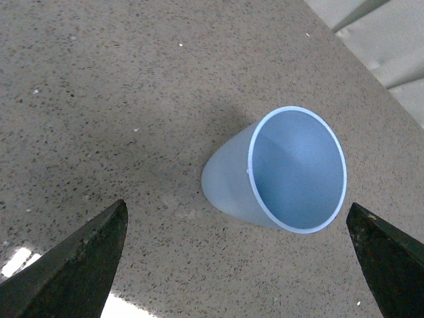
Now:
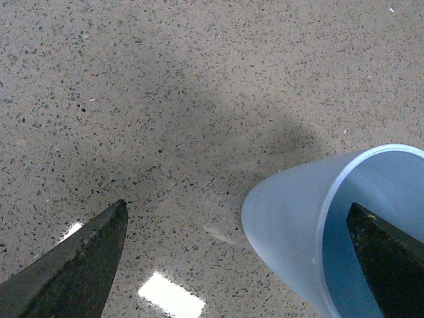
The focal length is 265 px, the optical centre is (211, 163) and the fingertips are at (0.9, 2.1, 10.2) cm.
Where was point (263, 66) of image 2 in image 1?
[214, 69]
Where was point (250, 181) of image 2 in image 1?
[207, 155]
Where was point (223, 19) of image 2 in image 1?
[183, 32]
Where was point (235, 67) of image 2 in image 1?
[193, 68]
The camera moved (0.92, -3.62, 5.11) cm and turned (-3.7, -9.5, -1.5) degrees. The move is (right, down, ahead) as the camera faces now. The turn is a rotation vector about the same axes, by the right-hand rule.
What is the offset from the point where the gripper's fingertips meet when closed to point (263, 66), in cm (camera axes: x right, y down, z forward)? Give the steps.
Match in image 1: (214, 69)
Lens distortion: small
Without the rotation = (214, 69) rotated by (3.7, 9.5, 1.5) degrees = (262, 48)
Disparity in y = 48 − 66 = -18 px
Pixels from centre = 48 − 163 = -115 px
Depth = (focal length × move down − pixels from centre × move ahead) ÷ disparity = (265 × (-3.62) − (-115) × 5.11) ÷ (-18) = (-959.3 − (-587.65)) ÷ (-18) = -371.65 ÷ (-18) = 20.6 cm
Right of the camera = (x − centre x) × depth ÷ focal length = (263 − 211) × 20.6 ÷ 265 = 4.0 cm
Down from the camera = (y − centre y) × depth ÷ focal length = (66 − 163) × 20.6 ÷ 265 = -7.5 cm
From the fingertips = (right, down, depth) − fingertips = (4.0, -7.5, 20.6) − (0.9, 2.1, 10.2) = (3.1, -9.6, 10.4) cm
Would the fingertips close on that exact spot? no
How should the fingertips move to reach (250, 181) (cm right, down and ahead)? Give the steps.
Match in image 1: (207, 155)
Lens distortion: small
Without the rotation = (207, 155) rotated by (3.7, 9.5, 1.5) degrees = (252, 138)
Disparity in y = 138 − 181 = -43 px
Pixels from centre = 138 − 163 = -25 px
Depth = (focal length × move down − pixels from centre × move ahead) ÷ disparity = (265 × (-3.62) − (-25) × 5.11) ÷ (-43) = (-959.3 − (-127.75)) ÷ (-43) = -831.55 ÷ (-43) = 19.3 cm
Right of the camera = (x − centre x) × depth ÷ focal length = (250 − 211) × 19.3 ÷ 265 = 2.8 cm
Down from the camera = (y − centre y) × depth ÷ focal length = (181 − 163) × 19.3 ÷ 265 = 1.3 cm
From the fingertips = (right, down, depth) − fingertips = (2.8, 1.3, 19.3) − (0.9, 2.1, 10.2) = (1.9, -0.8, 9.1) cm
Would the fingertips close on that exact spot? no
